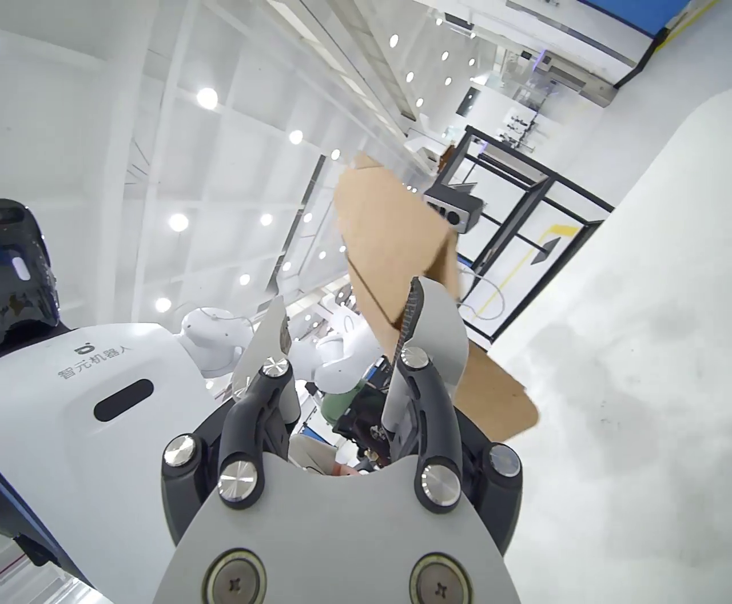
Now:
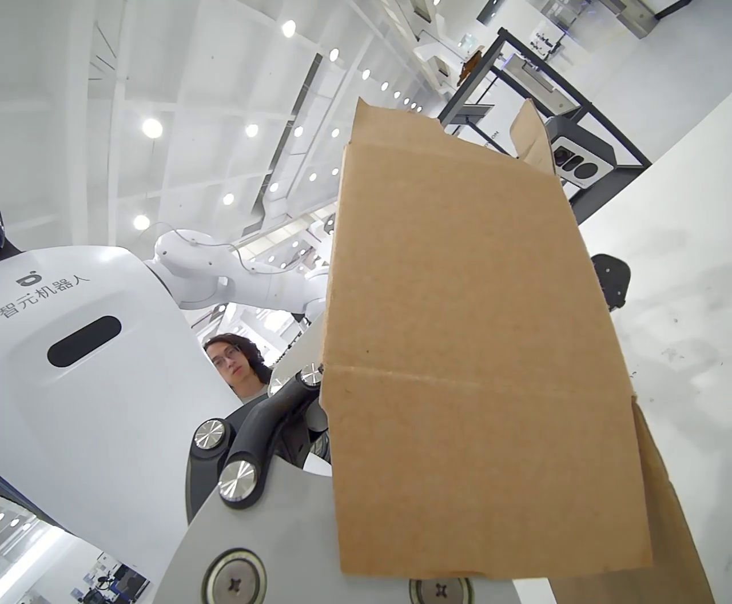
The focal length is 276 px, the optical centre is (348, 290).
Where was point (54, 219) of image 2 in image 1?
[82, 304]
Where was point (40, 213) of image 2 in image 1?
[69, 299]
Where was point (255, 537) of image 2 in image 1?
on the gripper
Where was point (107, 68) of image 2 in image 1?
[141, 174]
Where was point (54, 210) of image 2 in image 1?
[83, 296]
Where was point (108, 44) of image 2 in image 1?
[145, 156]
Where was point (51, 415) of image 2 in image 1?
[90, 463]
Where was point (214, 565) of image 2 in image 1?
on the gripper
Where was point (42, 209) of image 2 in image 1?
[72, 295]
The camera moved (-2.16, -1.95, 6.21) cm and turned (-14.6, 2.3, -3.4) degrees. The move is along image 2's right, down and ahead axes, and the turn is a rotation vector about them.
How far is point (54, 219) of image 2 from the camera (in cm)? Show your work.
Match in image 1: (82, 304)
Lens distortion: too large to triangulate
Depth ≈ 220.8 cm
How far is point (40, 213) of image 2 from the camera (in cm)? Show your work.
Match in image 1: (69, 299)
Lens distortion: too large to triangulate
Depth ≈ 210.3 cm
